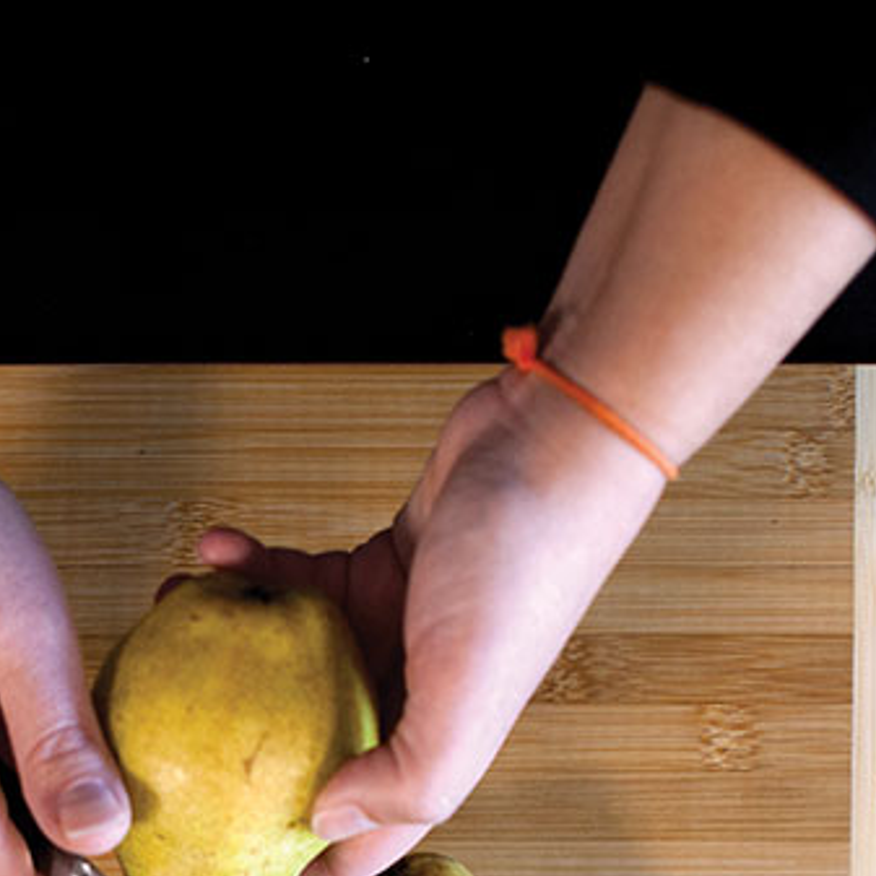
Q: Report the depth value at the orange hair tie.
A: approximately 51.9 cm
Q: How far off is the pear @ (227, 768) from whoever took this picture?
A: approximately 50.2 cm
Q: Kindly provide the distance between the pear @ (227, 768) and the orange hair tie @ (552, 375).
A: approximately 11.9 cm
